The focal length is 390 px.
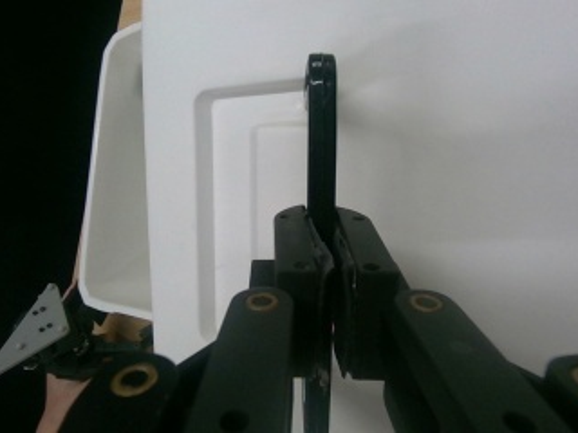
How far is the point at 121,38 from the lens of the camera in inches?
13.57

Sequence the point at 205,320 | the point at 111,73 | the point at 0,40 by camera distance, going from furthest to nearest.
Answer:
the point at 0,40 → the point at 111,73 → the point at 205,320

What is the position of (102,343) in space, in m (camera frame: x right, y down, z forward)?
(-0.195, 0.133, 0.406)

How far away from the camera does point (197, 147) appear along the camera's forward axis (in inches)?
6.34

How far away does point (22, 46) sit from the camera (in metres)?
0.699

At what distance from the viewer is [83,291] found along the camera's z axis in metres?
0.326

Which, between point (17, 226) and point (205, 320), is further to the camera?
point (17, 226)

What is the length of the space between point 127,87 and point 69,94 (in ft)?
1.728

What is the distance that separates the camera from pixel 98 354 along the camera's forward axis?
39.9 cm

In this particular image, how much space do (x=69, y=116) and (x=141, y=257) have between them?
58.5 cm

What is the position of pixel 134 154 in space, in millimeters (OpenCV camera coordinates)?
(-148, -60, 373)

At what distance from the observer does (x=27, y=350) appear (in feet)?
1.140

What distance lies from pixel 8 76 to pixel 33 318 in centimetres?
57.7

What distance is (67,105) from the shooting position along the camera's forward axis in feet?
2.602

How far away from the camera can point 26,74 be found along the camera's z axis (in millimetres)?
732

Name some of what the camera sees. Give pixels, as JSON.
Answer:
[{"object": "flat white plastic lid", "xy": [461, 127]}]

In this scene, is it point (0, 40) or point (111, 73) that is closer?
point (111, 73)

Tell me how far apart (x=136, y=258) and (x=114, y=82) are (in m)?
0.165
